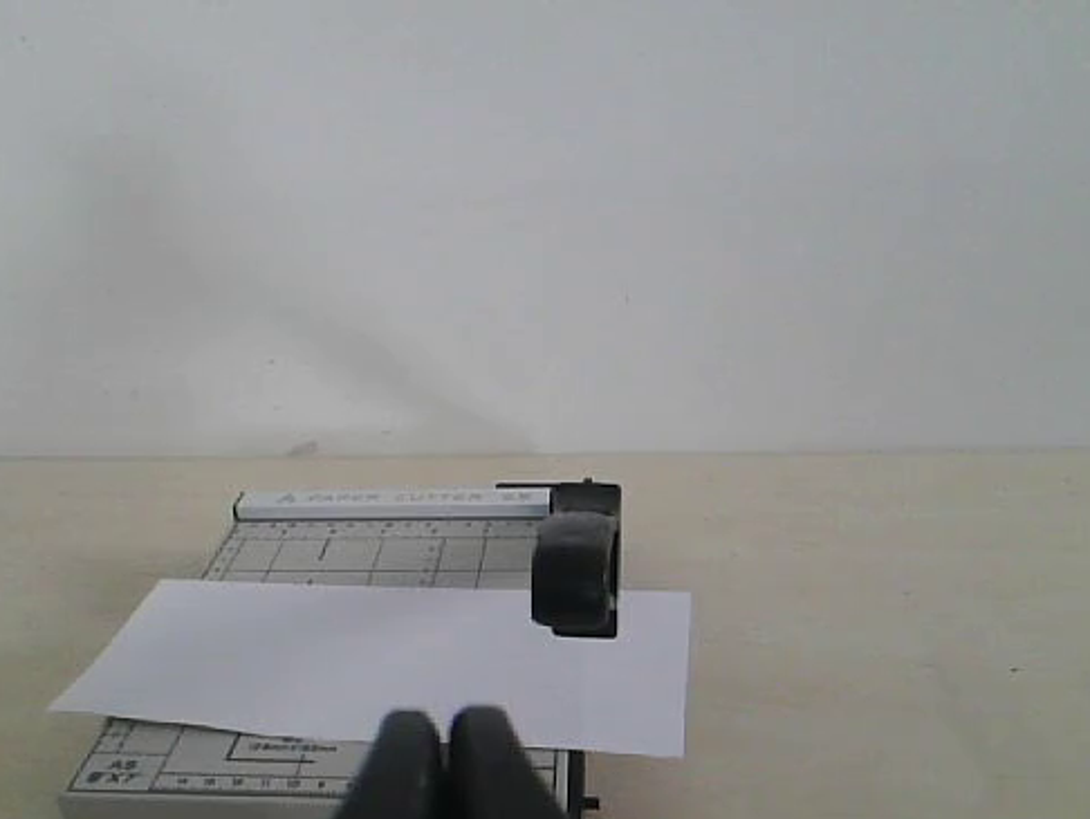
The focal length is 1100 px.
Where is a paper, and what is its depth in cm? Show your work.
Pixel: (276, 660)
Endpoints: (96, 660), (688, 674)
Span in pixels = sqrt((688 - 96)**2 + (674 - 660)**2) = 592 px
True span ~ 24.2 cm
Depth = focal length * true span / span in pixels = 1100 * 24.2 / 592 = 45.0 cm
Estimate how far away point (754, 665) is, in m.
0.490
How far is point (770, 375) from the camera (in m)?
0.667
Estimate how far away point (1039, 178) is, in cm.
59.4
